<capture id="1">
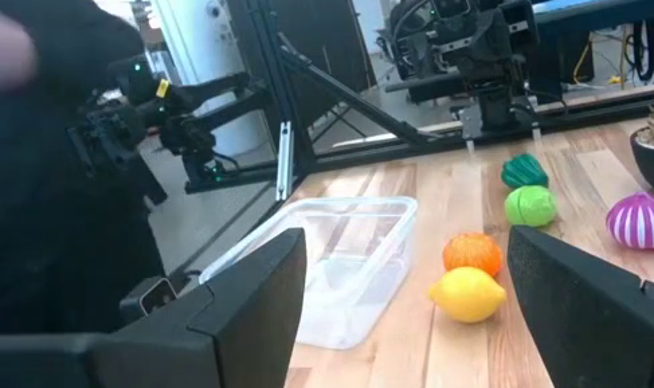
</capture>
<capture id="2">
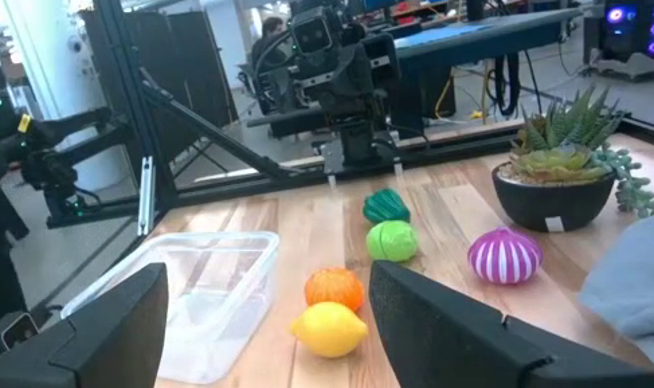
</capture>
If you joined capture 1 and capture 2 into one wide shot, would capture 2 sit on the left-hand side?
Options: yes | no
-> no
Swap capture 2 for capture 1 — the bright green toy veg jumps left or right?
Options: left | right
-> right
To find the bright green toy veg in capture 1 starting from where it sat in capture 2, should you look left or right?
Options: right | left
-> right
